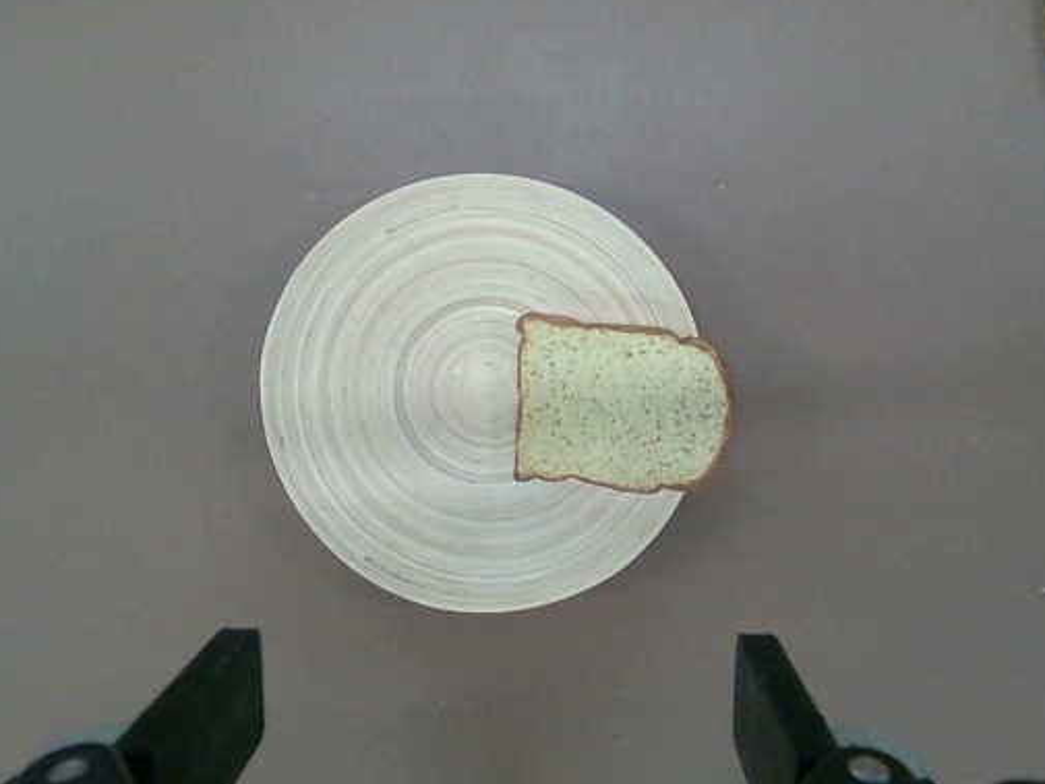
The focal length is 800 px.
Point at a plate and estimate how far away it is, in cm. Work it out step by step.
Position in the image: (392, 338)
Opposite edges: (457, 608), (491, 177)
Apparent span = √((491 − 457)² + (608 − 177)²) = 432 px
True span ≈ 29.8 cm
Distance from the camera = focal length × true span / apparent span = 800 × 29.8 / 432 = 55.2 cm
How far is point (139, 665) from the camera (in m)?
0.598
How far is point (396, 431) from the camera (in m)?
0.566
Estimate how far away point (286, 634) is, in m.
0.597
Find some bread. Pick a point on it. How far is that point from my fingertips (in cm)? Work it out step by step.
Where the fingertips would meet: at (502, 649), depth ≈ 16.4 cm
Bread: at (621, 404), depth ≈ 52.8 cm
Forward = object depth − fingertip depth = 52.8 − 16.4 = 36.4 cm
Right of the fingertips ≈ 5.6 cm
Down from the fingertips ≈ -2.4 cm
Total distance = √(forward² + right² + down²) = √(36.4² + 5.6² + (-2.4)²) = 36.9 cm
